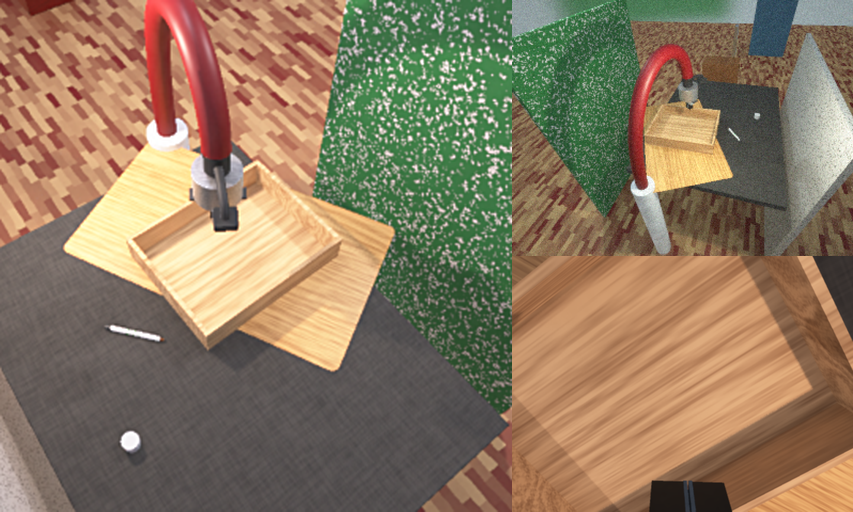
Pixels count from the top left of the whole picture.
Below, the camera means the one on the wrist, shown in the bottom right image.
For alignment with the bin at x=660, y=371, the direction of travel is left.
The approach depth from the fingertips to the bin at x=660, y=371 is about 14.9 cm.
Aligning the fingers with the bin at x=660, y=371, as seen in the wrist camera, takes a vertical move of 0.5 cm up.
